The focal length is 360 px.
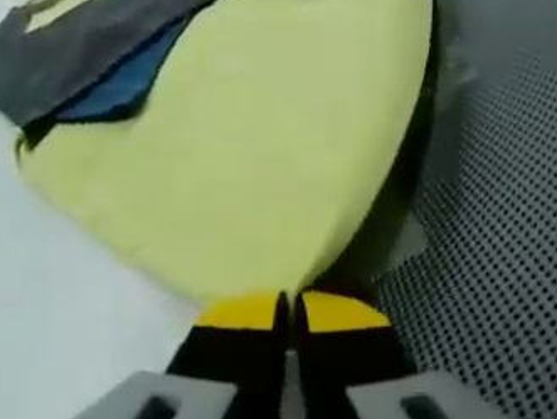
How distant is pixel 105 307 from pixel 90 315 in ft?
0.036

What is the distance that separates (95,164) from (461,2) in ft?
0.892

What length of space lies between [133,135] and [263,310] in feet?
0.533

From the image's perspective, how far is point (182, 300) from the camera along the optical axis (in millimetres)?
180

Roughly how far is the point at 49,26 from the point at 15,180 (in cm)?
17.7

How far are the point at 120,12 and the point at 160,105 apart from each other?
0.132 metres

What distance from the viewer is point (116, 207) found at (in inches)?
7.67

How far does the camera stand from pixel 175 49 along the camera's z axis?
0.805 feet

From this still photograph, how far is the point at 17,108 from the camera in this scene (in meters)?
0.224

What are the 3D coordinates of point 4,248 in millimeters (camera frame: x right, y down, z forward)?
(-178, 35, 181)

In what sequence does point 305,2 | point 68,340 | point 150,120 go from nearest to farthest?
point 68,340 → point 150,120 → point 305,2

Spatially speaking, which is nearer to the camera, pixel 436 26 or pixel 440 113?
pixel 440 113

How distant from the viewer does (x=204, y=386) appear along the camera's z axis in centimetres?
6.8

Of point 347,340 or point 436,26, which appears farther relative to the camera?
point 436,26

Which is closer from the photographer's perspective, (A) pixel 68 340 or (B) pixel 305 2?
(A) pixel 68 340

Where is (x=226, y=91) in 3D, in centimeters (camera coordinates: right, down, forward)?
(-3.5, -7.8, 22.6)

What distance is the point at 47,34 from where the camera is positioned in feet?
0.848

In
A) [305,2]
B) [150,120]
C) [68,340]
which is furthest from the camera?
[305,2]

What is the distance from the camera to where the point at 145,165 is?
207 mm

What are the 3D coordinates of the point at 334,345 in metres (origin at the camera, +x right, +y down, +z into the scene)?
(0.014, 0.036, 0.087)

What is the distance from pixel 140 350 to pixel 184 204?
0.084 m

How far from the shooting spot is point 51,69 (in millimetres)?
240

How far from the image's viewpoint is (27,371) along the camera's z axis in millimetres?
153
